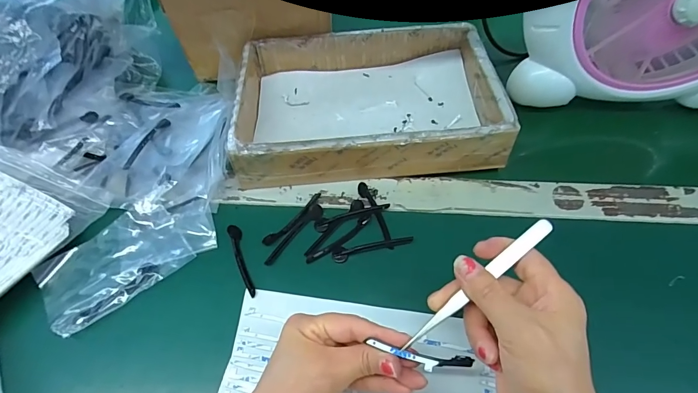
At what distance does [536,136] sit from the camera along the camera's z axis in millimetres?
481

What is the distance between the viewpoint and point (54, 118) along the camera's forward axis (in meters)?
0.407

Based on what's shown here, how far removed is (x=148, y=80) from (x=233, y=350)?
35.6cm

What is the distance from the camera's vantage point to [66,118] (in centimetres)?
41.6

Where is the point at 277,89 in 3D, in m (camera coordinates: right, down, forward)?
(-0.086, -0.127, 0.452)

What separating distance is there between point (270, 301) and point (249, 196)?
0.376ft

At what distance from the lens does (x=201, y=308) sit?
0.326 m

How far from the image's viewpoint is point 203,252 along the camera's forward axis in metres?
0.351

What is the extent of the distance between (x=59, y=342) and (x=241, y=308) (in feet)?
0.484

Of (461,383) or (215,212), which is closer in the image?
(461,383)

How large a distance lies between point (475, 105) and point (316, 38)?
0.199m

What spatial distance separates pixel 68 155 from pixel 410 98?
0.371 m

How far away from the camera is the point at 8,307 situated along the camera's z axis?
327 millimetres

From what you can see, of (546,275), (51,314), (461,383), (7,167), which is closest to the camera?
(546,275)

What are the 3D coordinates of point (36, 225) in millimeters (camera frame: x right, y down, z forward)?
(-297, 27, 360)

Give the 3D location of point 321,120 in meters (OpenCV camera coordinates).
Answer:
(-0.030, -0.084, 0.420)

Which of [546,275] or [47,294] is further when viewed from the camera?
[47,294]

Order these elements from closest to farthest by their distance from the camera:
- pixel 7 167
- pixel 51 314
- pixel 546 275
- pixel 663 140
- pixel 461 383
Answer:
pixel 546 275, pixel 461 383, pixel 51 314, pixel 7 167, pixel 663 140

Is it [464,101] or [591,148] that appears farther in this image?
[591,148]

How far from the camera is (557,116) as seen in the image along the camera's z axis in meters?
0.460

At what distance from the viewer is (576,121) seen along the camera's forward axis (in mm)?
460

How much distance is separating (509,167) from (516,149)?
0.028 m

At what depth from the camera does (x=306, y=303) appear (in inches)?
12.93
